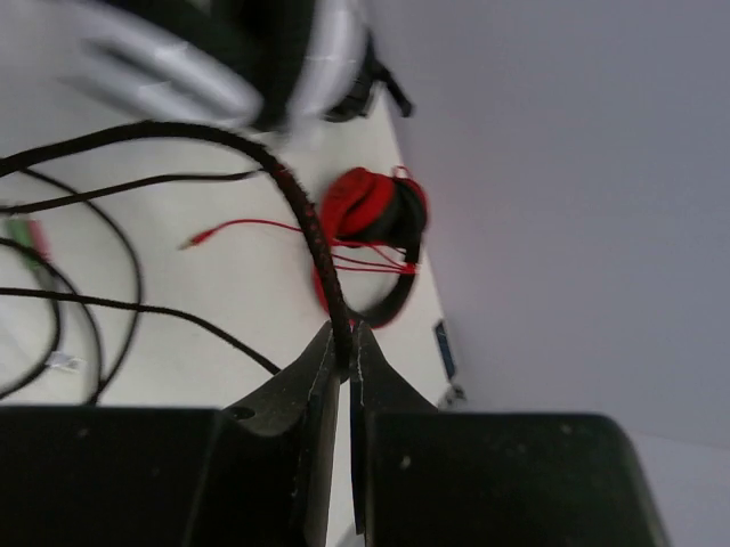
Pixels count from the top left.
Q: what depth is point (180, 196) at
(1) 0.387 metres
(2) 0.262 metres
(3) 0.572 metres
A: (1) 0.387 metres
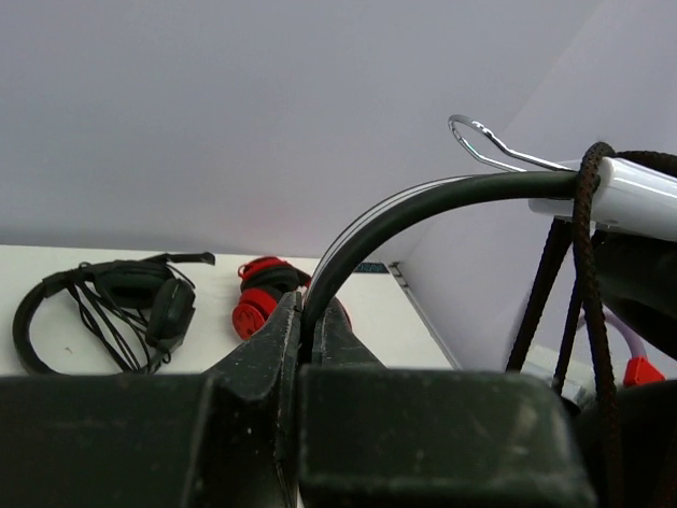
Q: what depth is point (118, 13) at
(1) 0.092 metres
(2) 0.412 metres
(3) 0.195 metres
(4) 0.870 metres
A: (2) 0.412 metres
